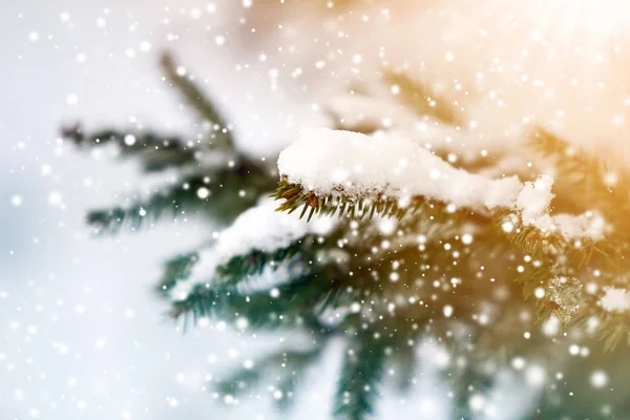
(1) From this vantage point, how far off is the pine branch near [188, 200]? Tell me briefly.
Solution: The pine branch near [188, 200] is at a depth of 411 mm.
